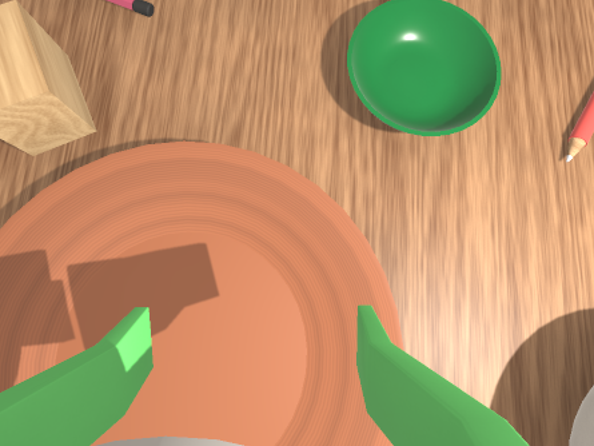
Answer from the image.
**Question:** If I'm looking through this camera, how far away is the bowl at (423, 66) in cm? Reply in plain English.
**Answer:** It's about 27.8 centimeters away.

**Question:** If I'm looking through this camera, how far away is the block at (15, 79) in cm? Reply in plain English.
**Answer:** It's about 21.3 centimeters away.

**Question:** If I'm looking through this camera, how far away is the point at (90, 214) in cm? Reply in plain English.
**Answer:** It's about 24.5 centimeters away.

**Question:** If I'm looking through this camera, how far away is the plate at (211, 290) in cm? Reply in plain English.
**Answer:** It's about 25.0 centimeters away.

**Question:** If I'm looking through this camera, how far away is the point at (313, 290) in cm? Reply in plain English.
**Answer:** It's about 24.7 centimeters away.

**Question:** If I'm looking through this camera, how far away is the point at (502, 11) in cm? Reply in plain English.
**Answer:** It's about 29.2 centimeters away.

**Question:** How much distance separates the camera from the point at (46, 183) in cm? Reply in plain English.
**Answer:** Approximately 26.1 centimeters.

**Question:** what is distance of the point at (370, 83) to the camera
Report lengths in cm. Reply in plain English.
**Answer:** Somewhere near 27.2 centimeters.

